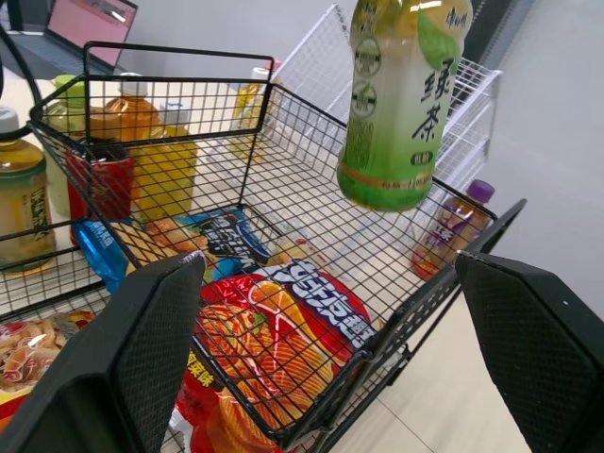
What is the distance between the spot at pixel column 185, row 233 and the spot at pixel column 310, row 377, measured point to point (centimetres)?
16.3 centimetres
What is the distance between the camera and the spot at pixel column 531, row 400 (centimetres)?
7.1 centimetres
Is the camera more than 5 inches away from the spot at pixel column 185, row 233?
yes
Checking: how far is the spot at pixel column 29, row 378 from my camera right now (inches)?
8.9 inches
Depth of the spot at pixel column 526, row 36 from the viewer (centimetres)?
63.7 centimetres
